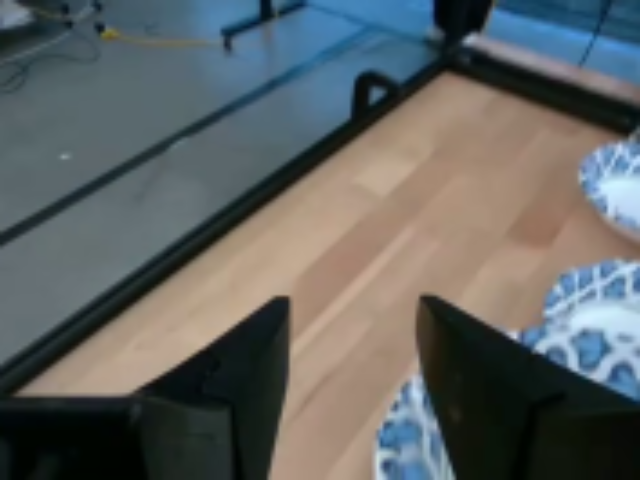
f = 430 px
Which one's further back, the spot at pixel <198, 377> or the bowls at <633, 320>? the bowls at <633, 320>
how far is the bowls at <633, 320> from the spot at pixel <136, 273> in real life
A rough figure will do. about 19 inches
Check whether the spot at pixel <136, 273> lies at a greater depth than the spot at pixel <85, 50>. no
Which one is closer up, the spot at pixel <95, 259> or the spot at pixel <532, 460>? the spot at pixel <532, 460>
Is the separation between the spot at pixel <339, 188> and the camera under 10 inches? no
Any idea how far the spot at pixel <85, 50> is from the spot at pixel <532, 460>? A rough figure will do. about 131 inches
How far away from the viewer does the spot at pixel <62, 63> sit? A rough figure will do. about 103 inches
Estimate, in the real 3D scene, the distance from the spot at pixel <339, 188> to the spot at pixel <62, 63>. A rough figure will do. about 112 inches
